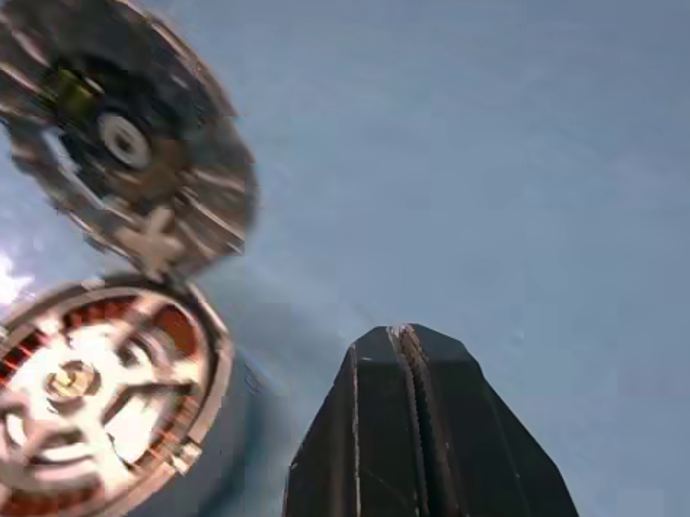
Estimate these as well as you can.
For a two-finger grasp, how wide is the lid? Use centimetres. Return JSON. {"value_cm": 9}
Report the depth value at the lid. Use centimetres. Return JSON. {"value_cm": 17}
